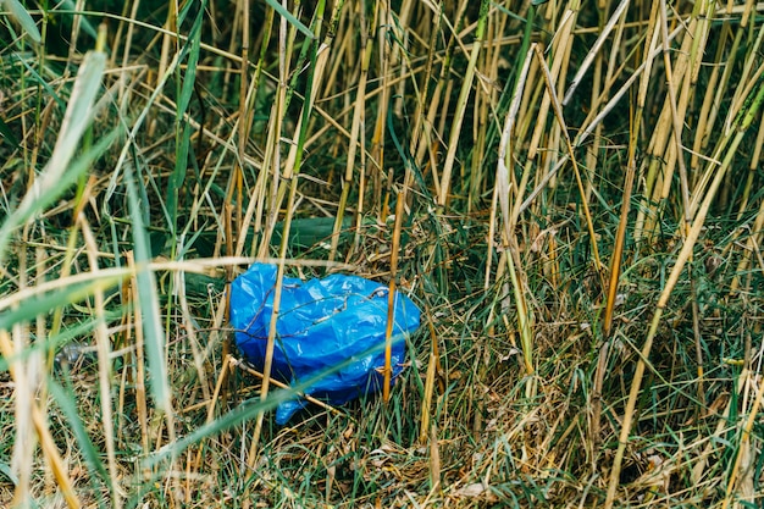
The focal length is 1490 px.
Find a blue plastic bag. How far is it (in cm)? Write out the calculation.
Location: (321, 332)
Edge pixels: (231, 313), (404, 349)
Size in pixels = √((404 - 231)² + (349 - 313)²) = 177 px
Real size ≈ 32.7 cm
Distance = focal length × real size / size in pixels = 1490 × 32.7 / 177 = 275.3 cm
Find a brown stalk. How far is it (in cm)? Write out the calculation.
Location: (392, 299)
Edge pixels: (385, 402), (404, 187)
Size in pixels = √((404 - 385)² + (402 - 187)²) = 216 px
Real size ≈ 36.0 cm
Distance = focal length × real size / size in pixels = 1490 × 36.0 / 216 = 248.3 cm
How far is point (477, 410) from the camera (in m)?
2.654
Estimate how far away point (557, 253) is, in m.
2.884
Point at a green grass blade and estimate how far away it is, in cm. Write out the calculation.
Location: (149, 300)
Edge pixels: (129, 166), (166, 410)
Size in pixels = √((166 - 129)² + (410 - 166)²) = 247 px
Real size ≈ 30.3 cm
Distance = focal length × real size / size in pixels = 1490 × 30.3 / 247 = 182.8 cm
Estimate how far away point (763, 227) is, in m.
2.861
